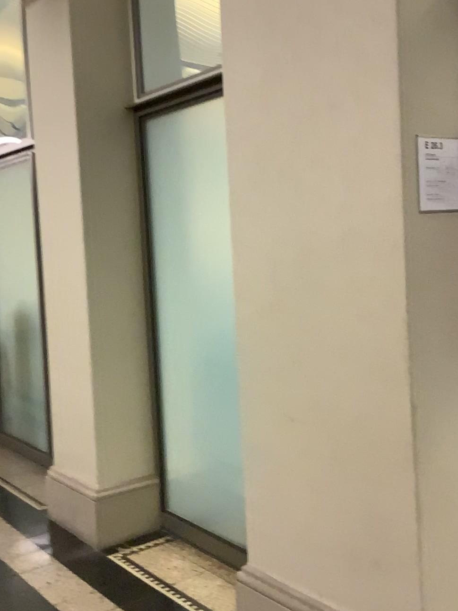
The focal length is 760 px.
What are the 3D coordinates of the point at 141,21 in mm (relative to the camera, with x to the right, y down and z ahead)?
(-449, -1457, 3813)

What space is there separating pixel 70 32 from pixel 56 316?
147 centimetres

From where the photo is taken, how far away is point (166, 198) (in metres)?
3.98

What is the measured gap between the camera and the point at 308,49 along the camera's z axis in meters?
2.32

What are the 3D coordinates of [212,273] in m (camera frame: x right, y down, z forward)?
(-0.08, -0.15, 3.50)

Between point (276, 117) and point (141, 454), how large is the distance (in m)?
2.12

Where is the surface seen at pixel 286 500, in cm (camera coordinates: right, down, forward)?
(20, 67, 262)

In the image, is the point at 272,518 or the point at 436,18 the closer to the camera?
the point at 436,18

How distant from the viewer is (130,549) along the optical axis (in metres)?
3.74

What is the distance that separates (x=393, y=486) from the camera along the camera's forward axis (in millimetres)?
2219

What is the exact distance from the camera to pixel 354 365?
2300 mm

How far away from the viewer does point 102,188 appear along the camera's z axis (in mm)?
3804

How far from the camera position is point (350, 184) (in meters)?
2.24

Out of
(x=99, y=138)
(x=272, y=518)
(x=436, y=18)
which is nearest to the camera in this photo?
(x=436, y=18)

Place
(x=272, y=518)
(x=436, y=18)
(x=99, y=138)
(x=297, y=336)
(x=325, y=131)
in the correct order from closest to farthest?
(x=436, y=18), (x=325, y=131), (x=297, y=336), (x=272, y=518), (x=99, y=138)

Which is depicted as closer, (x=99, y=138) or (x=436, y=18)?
(x=436, y=18)

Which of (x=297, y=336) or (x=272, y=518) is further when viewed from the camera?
(x=272, y=518)

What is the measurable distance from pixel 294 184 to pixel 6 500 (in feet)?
9.73

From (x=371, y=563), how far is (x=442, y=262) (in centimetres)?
93

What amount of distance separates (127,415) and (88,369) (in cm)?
31

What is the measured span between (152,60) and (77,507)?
7.71ft

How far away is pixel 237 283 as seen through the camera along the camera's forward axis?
2.70 m

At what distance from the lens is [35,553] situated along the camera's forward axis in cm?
371
